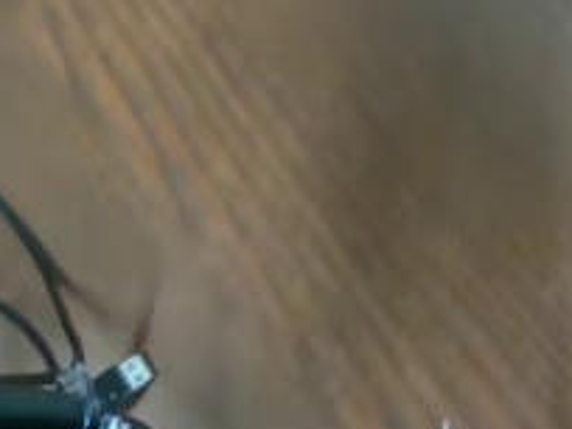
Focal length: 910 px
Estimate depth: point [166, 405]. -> 15.4 inches
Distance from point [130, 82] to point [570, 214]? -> 8.0 inches
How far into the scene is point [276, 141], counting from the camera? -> 17.2 inches
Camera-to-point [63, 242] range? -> 16.2 inches
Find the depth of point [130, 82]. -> 17.4 inches
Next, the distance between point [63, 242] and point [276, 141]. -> 4.3 inches
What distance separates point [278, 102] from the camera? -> 17.5 inches
